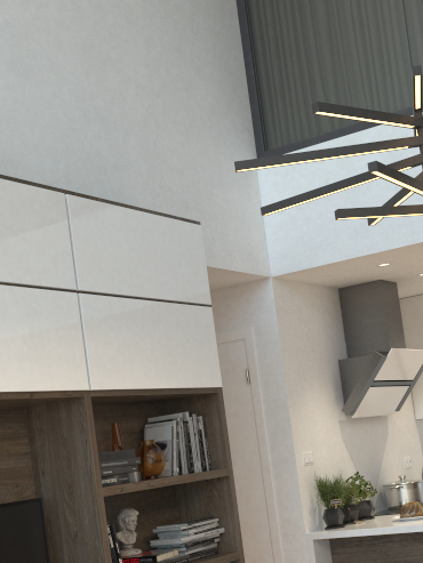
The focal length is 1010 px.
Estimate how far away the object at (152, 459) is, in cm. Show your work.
Edge pixels: (147, 440), (153, 478)
Actual span ≈ 17.1 cm
Span in the image = √((153 − 147)² + (478 − 440)²) = 38 px
Depth = focal length × actual span / span in the image = 1010 × 17.1 / 38 = 454.5 cm
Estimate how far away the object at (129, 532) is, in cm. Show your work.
Edge pixels: (126, 508), (128, 555)
Actual span ≈ 20.8 cm
Span in the image = √((128 − 126)² + (555 − 508)²) = 47 px
Depth = focal length × actual span / span in the image = 1010 × 20.8 / 47 = 447.0 cm
